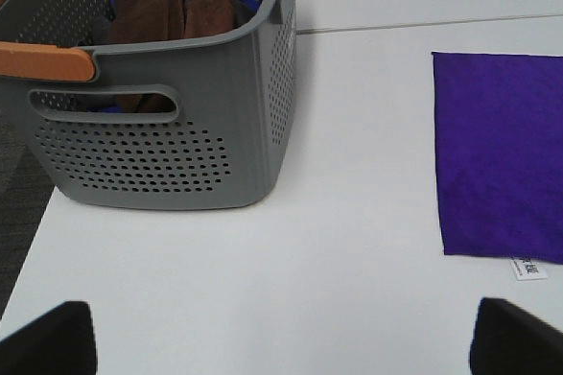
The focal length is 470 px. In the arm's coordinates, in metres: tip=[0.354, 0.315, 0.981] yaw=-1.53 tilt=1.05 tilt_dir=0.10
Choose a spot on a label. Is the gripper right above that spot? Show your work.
Label: at (527, 269)
Spot straight below the gripper: below the picture
Gap right in the picture ≈ 0.190 m
Gap up in the picture ≈ 0.165 m
Picture right, in the arm's axes = (cos(yaw), sin(yaw)) = (cos(-1.53), sin(-1.53)) = (0.041, -0.999)
Picture up, in the arm's axes = (-sin(yaw), cos(yaw)) = (0.999, 0.041)
Move = gap right × picture right + gap up × picture up = 0.190 × (0.041, -0.999) + 0.165 × (0.999, 0.041) = (0.173, -0.183) m
Goal = tip + move = (0.354, 0.315) + (0.173, -0.183) = (0.527, 0.132) m
Distance to move = √(0.173² + (-0.183)²) = 0.252 m
Lined up (within 0.02 m)? 0.252 ≥ 0.02, so no
